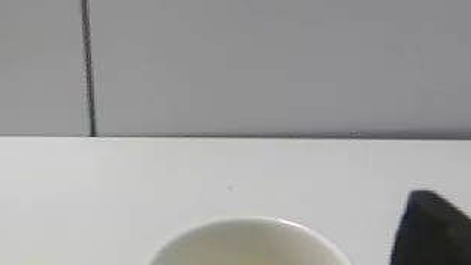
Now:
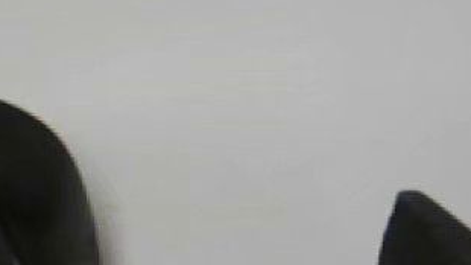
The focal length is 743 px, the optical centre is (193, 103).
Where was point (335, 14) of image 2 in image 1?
out of view
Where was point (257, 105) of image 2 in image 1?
out of view
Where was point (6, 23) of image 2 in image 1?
out of view
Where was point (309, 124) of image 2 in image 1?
out of view
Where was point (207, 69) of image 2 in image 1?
out of view
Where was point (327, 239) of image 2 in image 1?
out of view
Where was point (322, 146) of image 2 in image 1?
out of view
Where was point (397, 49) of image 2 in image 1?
out of view
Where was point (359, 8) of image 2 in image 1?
out of view
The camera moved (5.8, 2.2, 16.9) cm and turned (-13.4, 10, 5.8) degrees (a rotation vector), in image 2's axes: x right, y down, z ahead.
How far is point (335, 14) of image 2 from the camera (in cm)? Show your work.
Match in image 1: out of view, so can't triangulate
Depth ≈ 22.8 cm
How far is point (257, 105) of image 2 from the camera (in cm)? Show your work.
Match in image 1: out of view, so can't triangulate
Depth ≈ 19.9 cm
